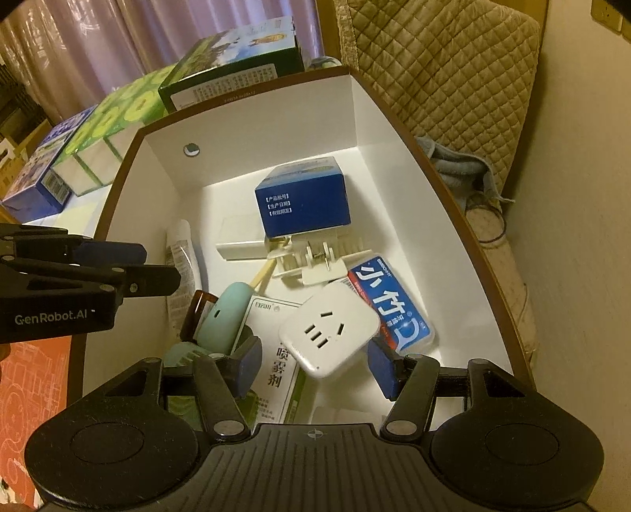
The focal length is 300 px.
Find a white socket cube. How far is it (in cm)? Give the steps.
Position in the image: (329, 329)
Endpoints: (294, 358), (364, 300)
Span in the image = sqrt((364 - 294)^2 + (358 - 300)^2) = 91 px
Real span ≈ 5.8 cm
Distance = focal length * real span / span in the image = 300 * 5.8 / 91 = 19.1 cm
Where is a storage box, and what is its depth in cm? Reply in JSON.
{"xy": [252, 114], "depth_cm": 28.3}
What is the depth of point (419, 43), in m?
0.382
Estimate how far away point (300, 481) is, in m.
0.042
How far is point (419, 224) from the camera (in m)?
0.207
